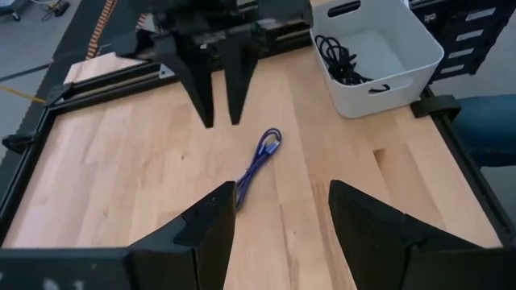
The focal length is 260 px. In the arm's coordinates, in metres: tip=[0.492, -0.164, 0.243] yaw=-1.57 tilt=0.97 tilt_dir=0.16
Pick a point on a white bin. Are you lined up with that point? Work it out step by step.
White bin: pixel (419, 60)
Where the gripper would land, going straight down: (317, 278)
Gap right in the picture ≈ 0.180 m
Gap up in the picture ≈ 0.265 m
Picture right, in the arm's axes = (cos(yaw), sin(yaw)) = (cos(-1.57), sin(-1.57)) = (0.001, -1.000)
Picture up, in the arm's axes = (-sin(yaw), cos(yaw)) = (1.000, 0.001)
Move = gap right · picture right + gap up · picture up = 0.180 · (0.001, -1.000) + 0.265 · (1.000, 0.001) = (0.265, -0.180) m
Target = tip + move = (0.492, -0.164) + (0.265, -0.180) = (0.757, -0.344) m
Distance to move = √(0.265² + (-0.180)²) = 0.320 m
Lined up (within 0.02 m)? 0.320 ≥ 0.02, so no
